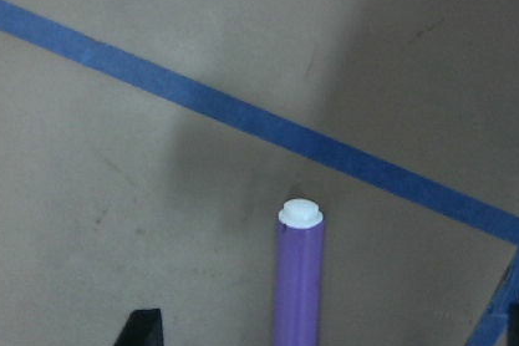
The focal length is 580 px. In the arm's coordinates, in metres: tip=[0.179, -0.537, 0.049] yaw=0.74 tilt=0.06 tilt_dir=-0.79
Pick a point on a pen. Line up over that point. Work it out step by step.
Pen: at (296, 311)
Where the gripper would land: (323, 257)
Error right in the picture: about -0.010 m
Error up in the picture: about -0.020 m
Picture right, in the arm's axes = (cos(yaw), sin(yaw)) = (cos(0.74), sin(0.74)) = (0.738, 0.674)
Picture up, in the arm's axes = (-sin(yaw), cos(yaw)) = (-0.674, 0.738)
Move = error right * picture right + error up * picture up = -0.010 * (0.738, 0.674) + (-0.020) * (-0.674, 0.738) = (0.006, -0.022) m
Goal = tip + move = (0.179, -0.537) + (0.006, -0.022) = (0.185, -0.559) m
Distance to move = sqrt(0.006^2 + (-0.022)^2) = 0.023 m
Lined up to begin with (within 0.02 m)? 0.023 >= 0.02, so no
